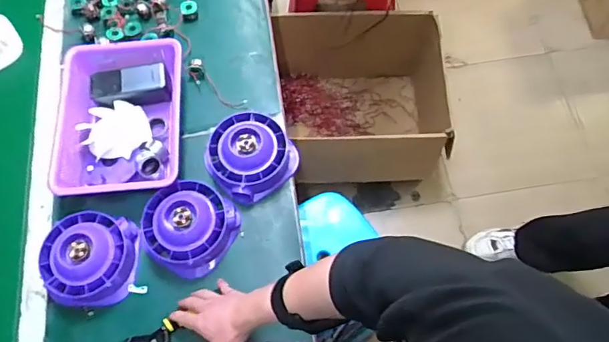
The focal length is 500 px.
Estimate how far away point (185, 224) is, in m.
0.73
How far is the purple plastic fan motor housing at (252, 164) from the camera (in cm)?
80.6
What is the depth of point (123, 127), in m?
0.81
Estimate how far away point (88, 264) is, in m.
0.72
